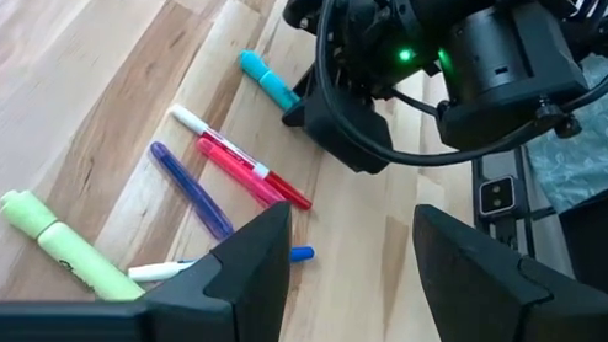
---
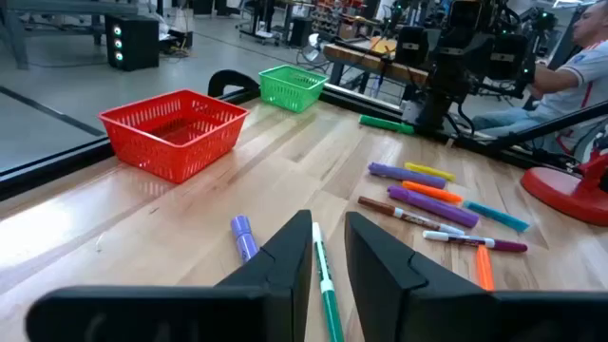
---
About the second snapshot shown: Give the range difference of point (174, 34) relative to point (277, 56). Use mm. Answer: -706 mm.
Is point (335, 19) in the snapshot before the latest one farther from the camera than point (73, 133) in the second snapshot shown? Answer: No.
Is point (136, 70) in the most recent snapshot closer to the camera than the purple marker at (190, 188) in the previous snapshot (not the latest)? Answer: No.
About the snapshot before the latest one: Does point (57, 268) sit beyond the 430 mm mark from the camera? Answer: No.
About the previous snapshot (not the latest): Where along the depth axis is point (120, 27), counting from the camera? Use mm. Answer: 320 mm.
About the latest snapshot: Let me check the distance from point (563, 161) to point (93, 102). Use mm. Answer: 3015 mm.
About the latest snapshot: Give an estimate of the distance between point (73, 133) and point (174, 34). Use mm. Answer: 2796 mm.
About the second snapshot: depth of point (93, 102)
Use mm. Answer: 2511 mm.
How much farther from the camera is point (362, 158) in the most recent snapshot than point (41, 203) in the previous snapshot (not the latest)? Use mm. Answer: 292 mm.
